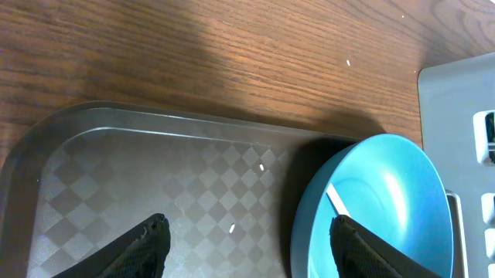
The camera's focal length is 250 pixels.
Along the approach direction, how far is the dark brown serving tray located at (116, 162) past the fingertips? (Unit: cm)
7.1 centimetres.
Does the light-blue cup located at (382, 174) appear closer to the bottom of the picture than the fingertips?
No.
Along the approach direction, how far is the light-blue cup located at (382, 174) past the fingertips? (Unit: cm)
15.9 centimetres.
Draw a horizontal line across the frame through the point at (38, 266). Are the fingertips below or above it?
Above.
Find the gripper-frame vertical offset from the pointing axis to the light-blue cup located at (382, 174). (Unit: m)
Down by 0.083 metres.
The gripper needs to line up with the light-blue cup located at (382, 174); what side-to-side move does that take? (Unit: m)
Right by 0.146 metres.
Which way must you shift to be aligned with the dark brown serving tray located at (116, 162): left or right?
Left.
